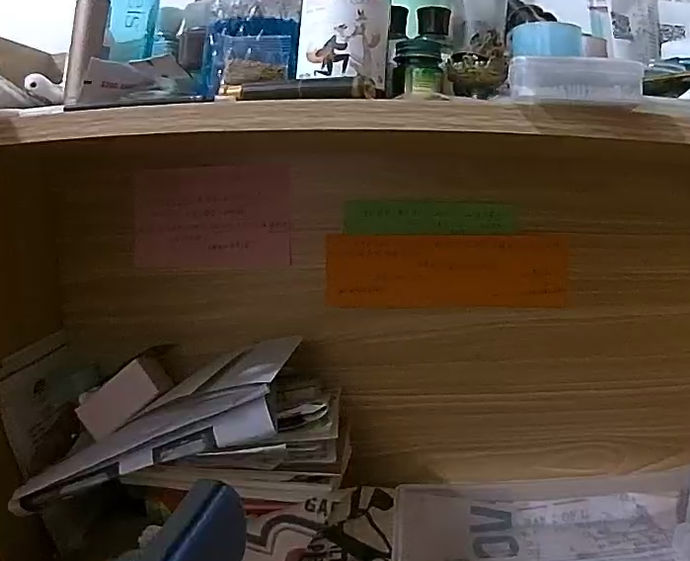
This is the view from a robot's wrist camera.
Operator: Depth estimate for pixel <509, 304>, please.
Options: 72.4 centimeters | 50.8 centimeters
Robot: 50.8 centimeters
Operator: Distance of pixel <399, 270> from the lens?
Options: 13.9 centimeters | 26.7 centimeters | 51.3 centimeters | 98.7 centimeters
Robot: 51.3 centimeters
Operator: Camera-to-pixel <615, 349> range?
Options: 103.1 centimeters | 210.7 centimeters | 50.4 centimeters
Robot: 50.4 centimeters
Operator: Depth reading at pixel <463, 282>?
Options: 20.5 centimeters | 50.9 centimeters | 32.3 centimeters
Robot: 50.9 centimeters
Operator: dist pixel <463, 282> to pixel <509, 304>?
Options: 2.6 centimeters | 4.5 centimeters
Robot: 4.5 centimeters
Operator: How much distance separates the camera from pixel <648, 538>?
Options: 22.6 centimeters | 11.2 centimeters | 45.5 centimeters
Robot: 45.5 centimeters
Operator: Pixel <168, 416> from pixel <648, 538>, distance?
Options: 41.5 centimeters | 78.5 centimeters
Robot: 41.5 centimeters
